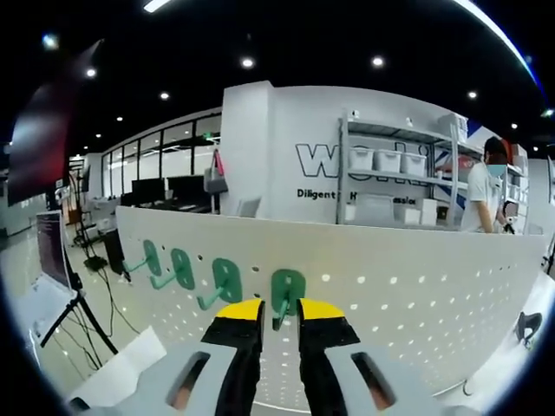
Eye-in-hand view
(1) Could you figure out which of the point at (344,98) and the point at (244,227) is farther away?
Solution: point at (344,98)
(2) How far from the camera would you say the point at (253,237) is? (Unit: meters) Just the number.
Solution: 0.13
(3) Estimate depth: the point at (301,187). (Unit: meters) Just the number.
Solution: 2.53
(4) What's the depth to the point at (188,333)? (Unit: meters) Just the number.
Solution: 0.18
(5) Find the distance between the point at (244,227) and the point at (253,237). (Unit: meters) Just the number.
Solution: 0.01
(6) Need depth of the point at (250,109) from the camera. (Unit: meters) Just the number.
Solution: 2.21
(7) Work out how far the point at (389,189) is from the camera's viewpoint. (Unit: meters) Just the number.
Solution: 2.22
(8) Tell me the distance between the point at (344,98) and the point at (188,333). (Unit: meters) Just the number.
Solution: 2.87
